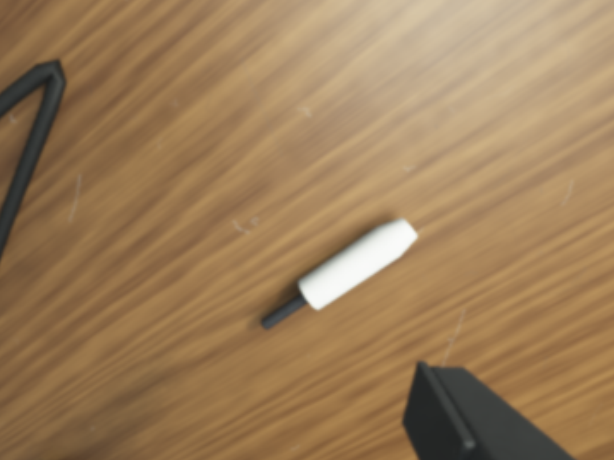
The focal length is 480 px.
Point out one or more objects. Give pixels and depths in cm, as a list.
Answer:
- plug (348, 269): 14.4 cm

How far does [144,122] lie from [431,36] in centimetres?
7.7

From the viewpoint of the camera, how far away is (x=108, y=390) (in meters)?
0.161

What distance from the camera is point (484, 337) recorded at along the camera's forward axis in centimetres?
17.6

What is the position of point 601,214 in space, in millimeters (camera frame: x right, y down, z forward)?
(84, -4, 162)

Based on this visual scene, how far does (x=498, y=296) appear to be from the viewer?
16.9 centimetres

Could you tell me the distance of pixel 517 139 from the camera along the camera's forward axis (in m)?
0.147

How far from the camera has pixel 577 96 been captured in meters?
0.145

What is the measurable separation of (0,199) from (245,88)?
0.078 m

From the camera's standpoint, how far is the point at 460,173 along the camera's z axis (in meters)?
0.149

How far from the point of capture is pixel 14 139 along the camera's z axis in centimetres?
12.1

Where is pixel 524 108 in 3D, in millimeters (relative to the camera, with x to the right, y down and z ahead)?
(56, -32, 144)

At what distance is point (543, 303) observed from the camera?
17.3cm
